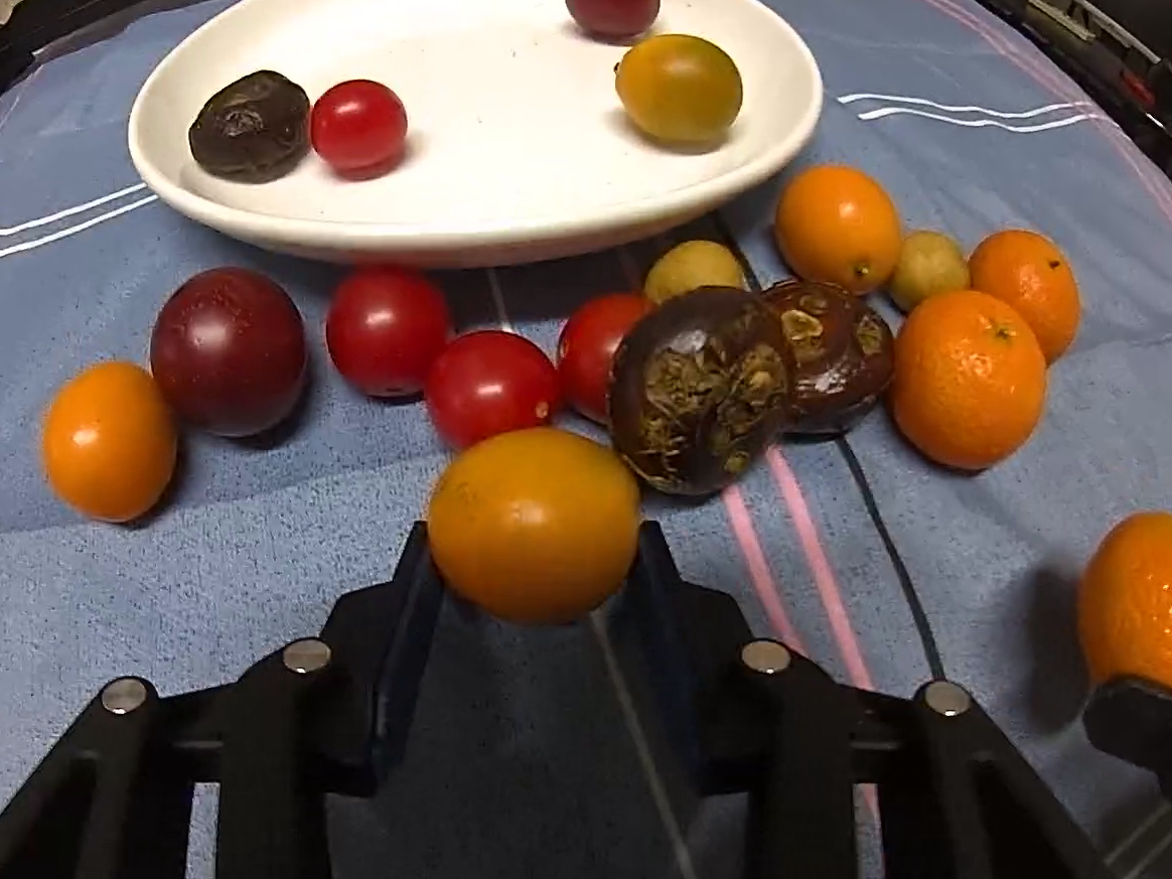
Which way should I push the yellow tomato at (680, 89) to get it closer to the orange tomato at (108, 441): right or left, from the camera's view?
=> Left.
Pick the item nearer the photo's right edge: the orange tomato at (108, 441) or the red tomato at (359, 124)?
=> The red tomato.
If a sideways scanning beam hits the kumquat after the yellow-orange tomato at (534, 524), is it travelling toward the right or left?
=> Right.
At a constant speed, which of the kumquat or the yellow-orange tomato at (534, 524) would the camera reach sooner if heading straight for it?
=> The yellow-orange tomato.
If this photo were flipped left-to-right, would the yellow-orange tomato at (534, 524) appear to the left or right of the kumquat?
=> Right.
Moving at the same steady speed straight from the camera, which could the gripper reach first, the orange tomato at (108, 441) or the red tomato at (359, 124)?
=> The orange tomato.
